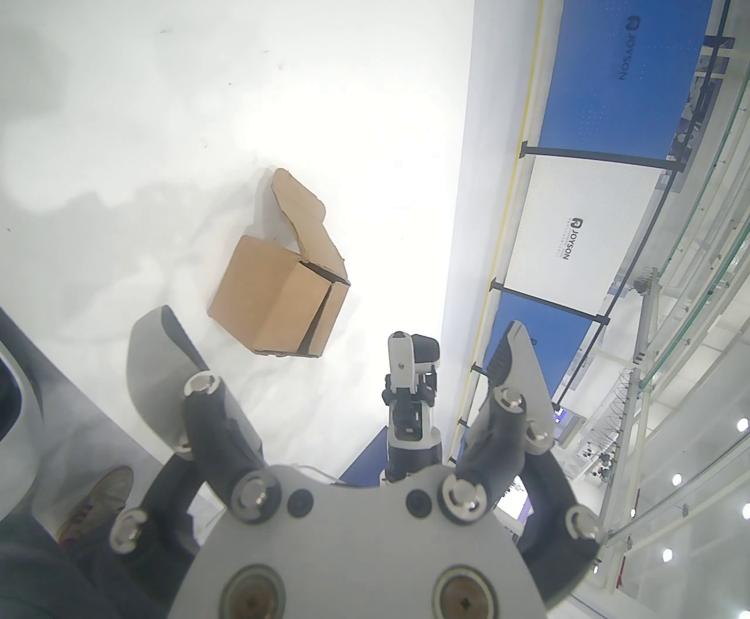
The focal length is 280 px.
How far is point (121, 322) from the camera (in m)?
0.209
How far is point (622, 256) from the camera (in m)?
2.316
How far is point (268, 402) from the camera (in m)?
0.365
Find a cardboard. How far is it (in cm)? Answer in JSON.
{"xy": [279, 299], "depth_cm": 21.5}
